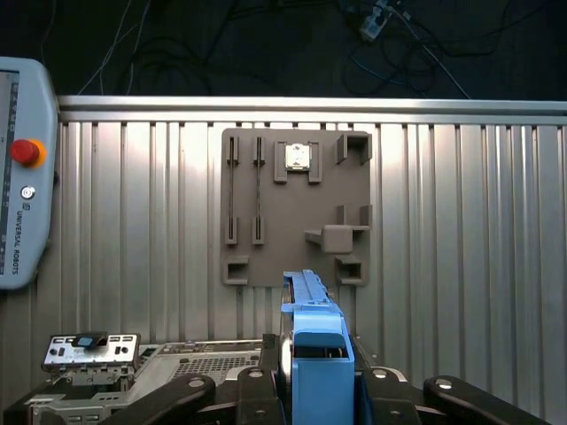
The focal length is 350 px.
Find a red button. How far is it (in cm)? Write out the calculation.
Location: (23, 151)
Endpoints: (19, 162), (30, 140)
Size in pixels = sqrt((30 - 19)**2 + (162 - 140)**2) = 25 px
Physical size ~ 2.9 cm
Distance = focal length * physical size / size in pixels = 350 * 2.9 / 25 = 40.6 cm
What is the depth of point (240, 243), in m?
0.475
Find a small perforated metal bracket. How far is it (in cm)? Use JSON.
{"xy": [89, 350], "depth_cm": 34.8}
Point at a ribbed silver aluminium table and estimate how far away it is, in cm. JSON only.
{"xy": [461, 222], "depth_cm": 50.2}
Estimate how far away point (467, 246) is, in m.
0.501
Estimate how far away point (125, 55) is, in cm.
128.0
